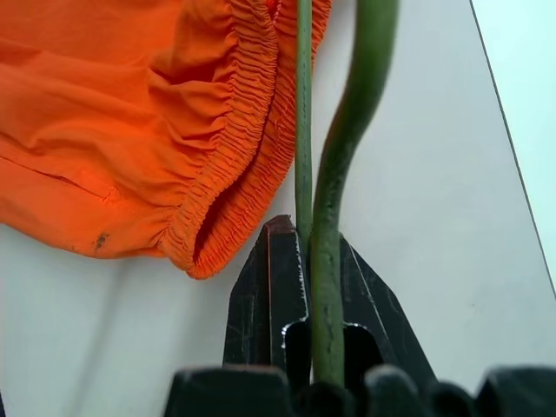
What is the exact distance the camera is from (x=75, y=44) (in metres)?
0.181

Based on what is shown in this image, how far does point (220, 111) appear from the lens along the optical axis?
124 mm

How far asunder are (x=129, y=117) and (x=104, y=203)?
1.68 inches

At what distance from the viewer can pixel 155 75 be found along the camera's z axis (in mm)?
156

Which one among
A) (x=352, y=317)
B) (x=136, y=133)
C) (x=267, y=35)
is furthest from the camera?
(x=136, y=133)

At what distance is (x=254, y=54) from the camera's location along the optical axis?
4.47 inches

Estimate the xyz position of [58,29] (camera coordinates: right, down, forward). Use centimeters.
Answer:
(-11.5, -9.6, 18.1)

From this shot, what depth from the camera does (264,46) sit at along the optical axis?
0.111 m

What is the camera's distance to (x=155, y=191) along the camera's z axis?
0.139 meters

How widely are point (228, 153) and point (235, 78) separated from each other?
0.085 ft

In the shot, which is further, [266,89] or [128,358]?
[128,358]

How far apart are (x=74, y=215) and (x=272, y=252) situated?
123 mm

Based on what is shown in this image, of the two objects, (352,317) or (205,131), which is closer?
(352,317)

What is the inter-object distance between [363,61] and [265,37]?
54mm

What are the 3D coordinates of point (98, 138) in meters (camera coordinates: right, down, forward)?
(-0.082, -0.033, 0.160)

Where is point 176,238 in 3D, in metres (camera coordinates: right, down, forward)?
(-0.034, 0.011, 0.120)

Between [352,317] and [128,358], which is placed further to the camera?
[128,358]

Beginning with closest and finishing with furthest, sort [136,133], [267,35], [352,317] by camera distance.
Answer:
[352,317] < [267,35] < [136,133]

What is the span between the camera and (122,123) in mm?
164

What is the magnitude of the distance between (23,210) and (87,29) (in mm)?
102

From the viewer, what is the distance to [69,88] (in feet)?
0.559

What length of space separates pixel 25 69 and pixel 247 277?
0.601 feet

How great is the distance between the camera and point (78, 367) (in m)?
0.192
